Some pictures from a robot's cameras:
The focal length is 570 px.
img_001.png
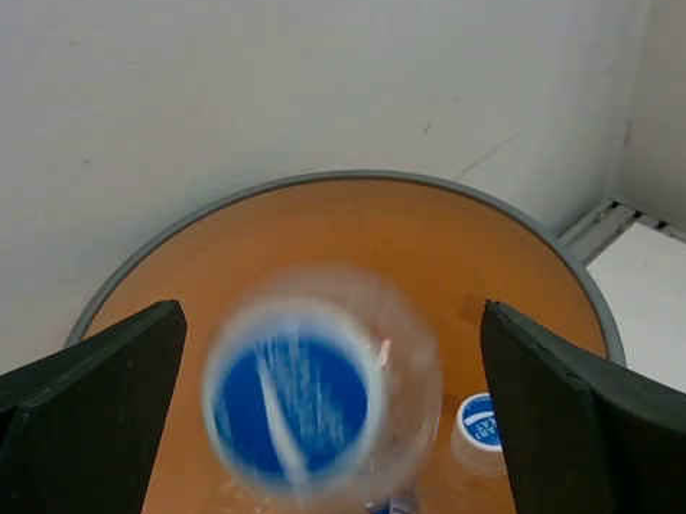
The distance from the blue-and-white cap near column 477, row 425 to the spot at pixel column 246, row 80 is 8.5 inches.
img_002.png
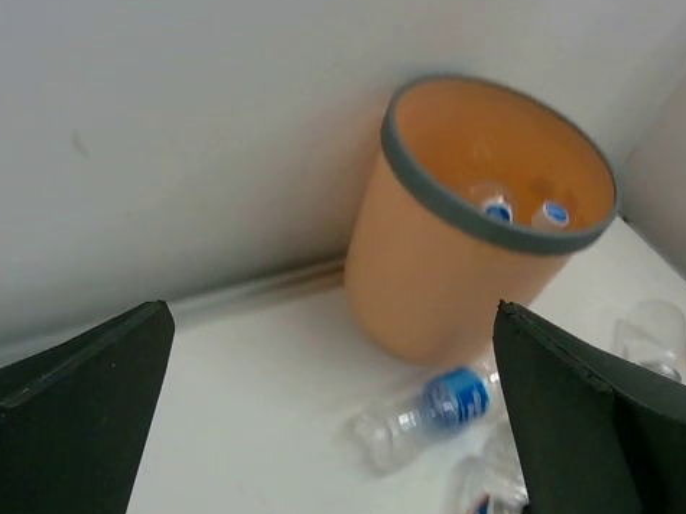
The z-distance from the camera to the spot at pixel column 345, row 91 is 22.3 inches.
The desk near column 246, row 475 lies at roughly 20.6 inches from the camera.
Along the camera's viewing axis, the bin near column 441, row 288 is 21.2 inches out.
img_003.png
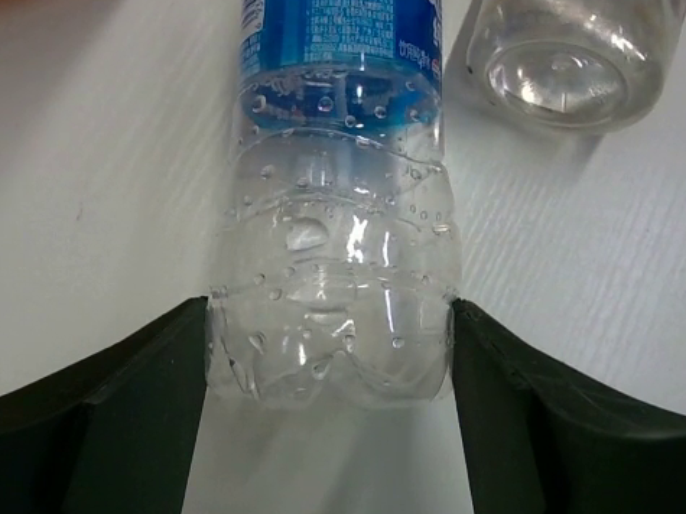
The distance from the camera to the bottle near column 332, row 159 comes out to 5.4 inches.
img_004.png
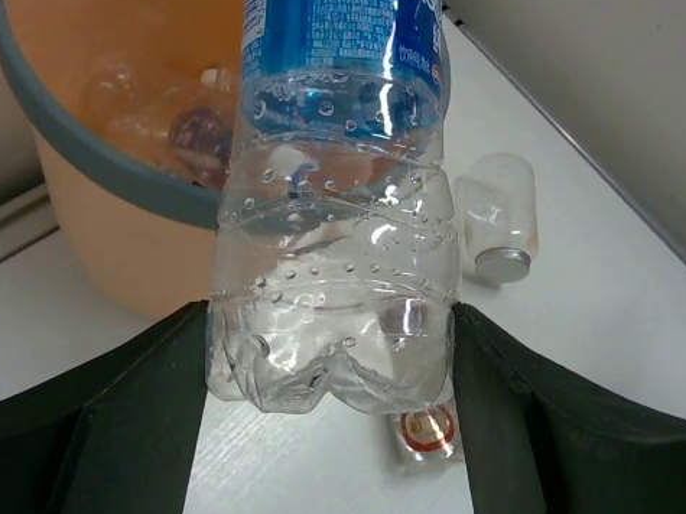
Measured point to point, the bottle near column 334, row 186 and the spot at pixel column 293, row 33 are 1.5 inches apart.
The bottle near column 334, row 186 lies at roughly 5.2 inches from the camera.
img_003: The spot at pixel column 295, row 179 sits 5.4 inches from the camera.
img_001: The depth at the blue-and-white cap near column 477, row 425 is 9.6 inches.
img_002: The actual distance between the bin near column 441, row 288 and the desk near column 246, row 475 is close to 9.9 inches.
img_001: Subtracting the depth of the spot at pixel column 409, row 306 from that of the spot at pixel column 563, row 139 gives 8.4 inches.
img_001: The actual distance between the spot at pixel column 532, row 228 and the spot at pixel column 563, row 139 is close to 13.9 inches.
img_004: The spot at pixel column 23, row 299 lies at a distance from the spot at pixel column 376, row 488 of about 12.4 inches.
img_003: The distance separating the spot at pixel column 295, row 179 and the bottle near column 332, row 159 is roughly 0.4 inches.
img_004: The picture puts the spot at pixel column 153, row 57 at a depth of 16.6 inches.
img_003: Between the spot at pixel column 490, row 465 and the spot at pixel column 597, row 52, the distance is 4.7 inches.
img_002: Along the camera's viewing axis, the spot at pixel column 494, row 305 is 21.6 inches out.
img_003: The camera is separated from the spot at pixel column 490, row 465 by 4.2 inches.
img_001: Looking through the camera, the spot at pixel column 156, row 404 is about 5.2 inches away.
